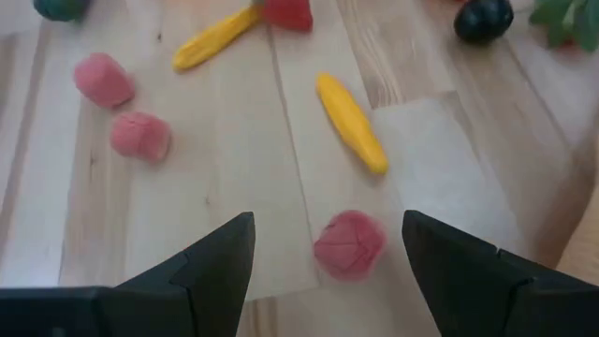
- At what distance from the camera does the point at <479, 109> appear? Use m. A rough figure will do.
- Relative to the camera, the point at <479, 109> sits at a depth of 0.15 metres.
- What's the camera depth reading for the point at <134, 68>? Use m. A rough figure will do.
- The depth of the point at <134, 68> is 0.20 metres.
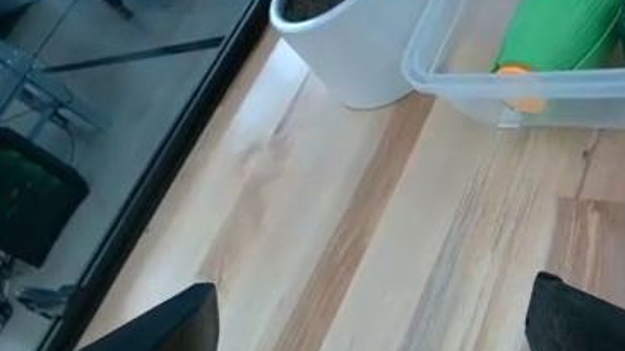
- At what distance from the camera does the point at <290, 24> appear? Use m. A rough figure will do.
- Relative to the camera, the point at <290, 24> sits at a depth of 0.33 metres.
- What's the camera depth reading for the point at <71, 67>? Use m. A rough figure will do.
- The depth of the point at <71, 67> is 4.19 metres.
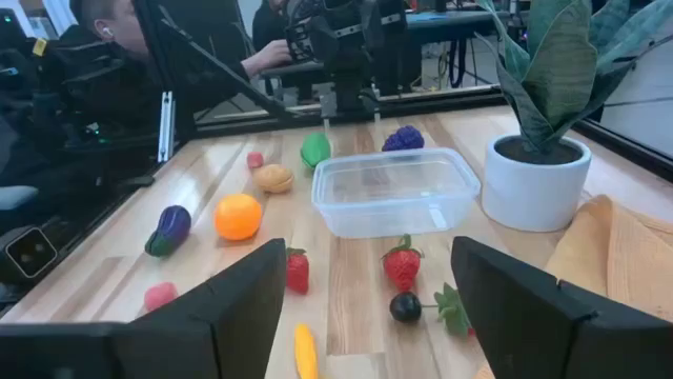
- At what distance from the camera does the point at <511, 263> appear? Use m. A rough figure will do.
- Relative to the camera, the point at <511, 263> sits at a depth of 0.08 metres.
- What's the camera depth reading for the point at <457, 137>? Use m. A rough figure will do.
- The depth of the point at <457, 137> is 0.59 metres.
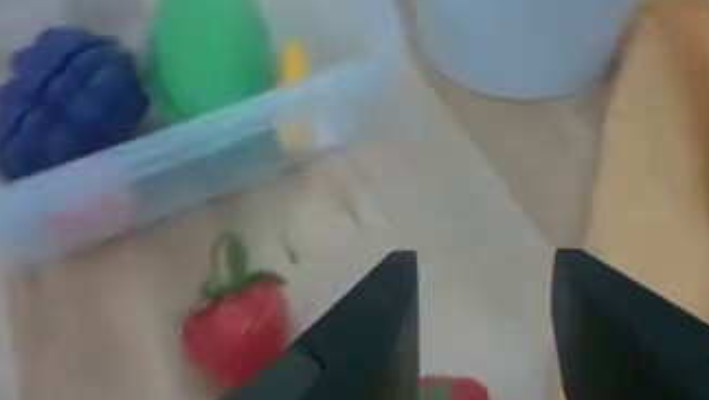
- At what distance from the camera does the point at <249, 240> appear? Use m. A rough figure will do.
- Relative to the camera, the point at <249, 240> sits at a depth of 0.26 metres.
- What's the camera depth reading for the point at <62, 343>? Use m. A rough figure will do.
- The depth of the point at <62, 343> is 0.25 metres.
